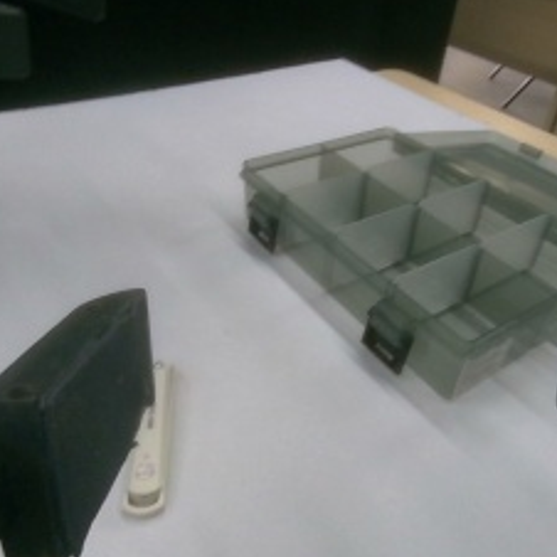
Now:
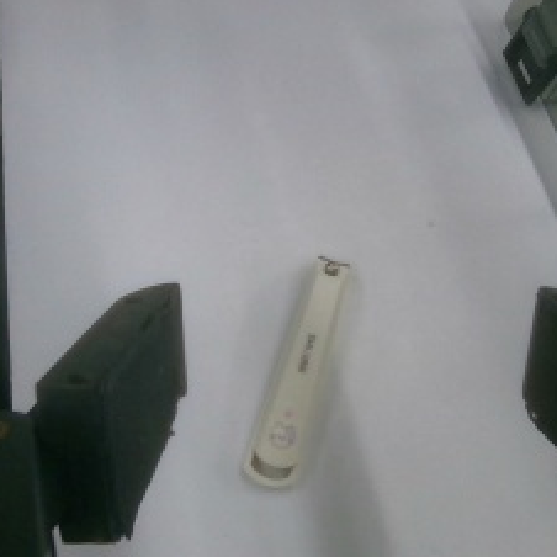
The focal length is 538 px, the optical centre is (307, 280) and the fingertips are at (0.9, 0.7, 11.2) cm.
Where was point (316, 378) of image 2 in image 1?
[161, 432]
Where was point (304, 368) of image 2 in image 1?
[151, 426]
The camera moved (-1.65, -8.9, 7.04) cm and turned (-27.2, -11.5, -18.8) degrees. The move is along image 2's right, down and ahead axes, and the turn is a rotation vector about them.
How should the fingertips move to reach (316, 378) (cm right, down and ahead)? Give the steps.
In image 1: (161, 432)
Lens distortion: small
Without the rotation = (161, 432) rotated by (27.2, 11.5, 18.8) degrees = (275, 138)
Parallax in y = 138 - 378 = -240 px
Pixels from centre = 138 - 280 = -142 px
Depth = (focal length * move down - pixels from centre * move ahead) / parallax = (538 * (-8.9) - (-142) * 7.04) / (-240) = (-4788.2 - (-999.68)) / (-240) = -3788.52 / (-240) = 15.8 cm
Right of the camera = (x - centre x) * depth / focal length = (316 - 307) * 15.8 / 538 = 0.3 cm
Down from the camera = (y - centre y) * depth / focal length = (378 - 280) * 15.8 / 538 = 2.9 cm
Offset = (right, down, depth) - fingertips = (0.3, 2.9, 15.8) - (0.9, 0.7, 11.2) = (-0.6, 2.2, 4.6) cm
Would closing now pinch that exact spot? no
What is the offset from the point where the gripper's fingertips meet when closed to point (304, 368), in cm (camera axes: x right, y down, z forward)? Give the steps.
In image 1: (151, 426)
Lens distortion: small
Without the rotation = (151, 426) rotated by (27.2, 11.5, 18.8) degrees = (267, 130)
Parallax in y = 130 - 368 = -238 px
Pixels from centre = 130 - 280 = -150 px
Depth = (focal length * move down - pixels from centre * move ahead) / parallax = (538 * (-8.9) - (-150) * 7.04) / (-238) = (-4788.2 - (-1056)) / (-238) = -3732.2 / (-238) = 15.7 cm
Right of the camera = (x - centre x) * depth / focal length = (304 - 307) * 15.7 / 538 = -0.1 cm
Down from the camera = (y - centre y) * depth / focal length = (368 - 280) * 15.7 / 538 = 2.6 cm
Offset = (right, down, depth) - fingertips = (-0.1, 2.6, 15.7) - (0.9, 0.7, 11.2) = (-1.0, 1.9, 4.5) cm
Would closing now pinch that exact spot? no
